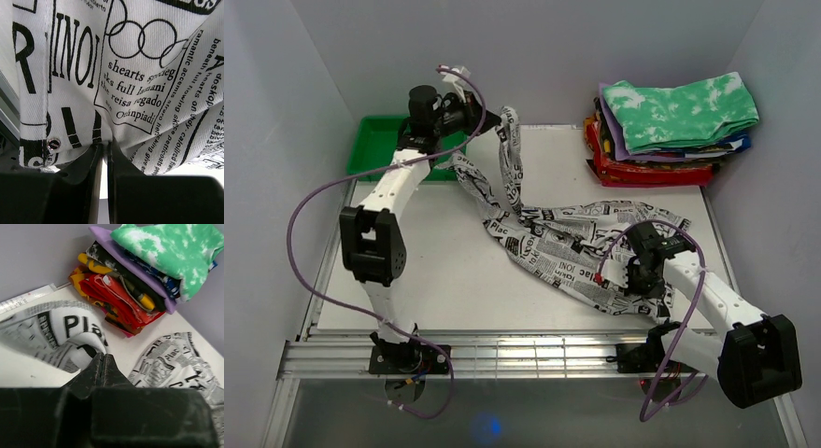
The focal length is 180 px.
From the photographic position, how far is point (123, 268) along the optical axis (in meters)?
0.450

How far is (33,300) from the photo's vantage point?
506mm

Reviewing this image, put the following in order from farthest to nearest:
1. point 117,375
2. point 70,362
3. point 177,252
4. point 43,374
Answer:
point 177,252, point 43,374, point 70,362, point 117,375

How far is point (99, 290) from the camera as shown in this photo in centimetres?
51.4

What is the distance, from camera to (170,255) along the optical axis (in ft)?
1.420

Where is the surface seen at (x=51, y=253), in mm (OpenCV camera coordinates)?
(-149, -204, 459)

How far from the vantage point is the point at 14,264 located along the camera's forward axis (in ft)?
1.297

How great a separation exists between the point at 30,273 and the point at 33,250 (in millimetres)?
71

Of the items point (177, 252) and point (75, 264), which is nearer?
point (177, 252)

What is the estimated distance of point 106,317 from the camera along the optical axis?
0.545 m

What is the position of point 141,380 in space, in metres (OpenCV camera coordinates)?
(0.081, 0.120, 0.502)

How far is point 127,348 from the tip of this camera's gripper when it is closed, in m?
0.403

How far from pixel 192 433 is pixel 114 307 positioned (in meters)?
0.497

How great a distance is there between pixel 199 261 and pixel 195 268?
0.270 ft

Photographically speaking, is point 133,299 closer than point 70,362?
No

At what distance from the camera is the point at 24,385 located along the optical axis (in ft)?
1.261

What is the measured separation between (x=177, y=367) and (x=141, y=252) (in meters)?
0.336

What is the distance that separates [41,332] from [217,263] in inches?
27.13

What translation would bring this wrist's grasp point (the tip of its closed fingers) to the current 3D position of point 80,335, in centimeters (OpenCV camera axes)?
(-2.4, -1.7, 1.2)

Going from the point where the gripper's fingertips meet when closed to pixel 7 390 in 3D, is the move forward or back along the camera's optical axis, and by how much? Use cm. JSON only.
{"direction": "back", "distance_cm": 11.4}

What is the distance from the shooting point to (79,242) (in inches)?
19.98

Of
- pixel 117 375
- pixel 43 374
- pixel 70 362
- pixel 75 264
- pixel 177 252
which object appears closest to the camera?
pixel 117 375

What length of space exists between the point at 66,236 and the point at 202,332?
25.58 inches

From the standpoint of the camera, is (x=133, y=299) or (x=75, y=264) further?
(x=75, y=264)

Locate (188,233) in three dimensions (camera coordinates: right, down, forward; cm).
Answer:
(23.7, -31.7, 56.7)

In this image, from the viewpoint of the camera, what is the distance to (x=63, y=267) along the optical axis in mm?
547

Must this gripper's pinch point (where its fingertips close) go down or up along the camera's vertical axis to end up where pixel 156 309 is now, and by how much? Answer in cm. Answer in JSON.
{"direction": "up", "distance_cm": 8.5}
